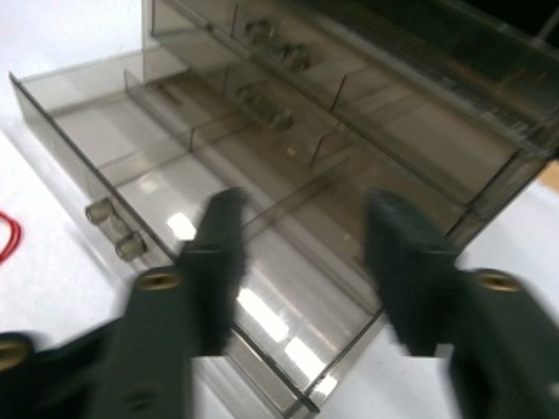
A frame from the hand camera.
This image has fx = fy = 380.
[request] Guess how far point [282, 362] is from the lens. Give it in cm.
[reply] 16.5 centimetres
[request] Point [470, 60] is less than 10 centimetres from camera, true?
[reply] no
[request] Depth reading at point [250, 177], in cm?
[reply] 23.6 centimetres
[request] So how far is point [135, 178] from point [470, 60], in cm?
[reply] 21.6 centimetres
[request] Point [93, 315]: more than 11 centimetres from the lens or not?
[reply] yes
[request] Distance of point [402, 390] from the lens, in cm?
[reply] 16.9 centimetres
[request] Give an estimate of the distance between point [282, 362] and point [93, 315]. Give it in cm.
[reply] 8.3 centimetres
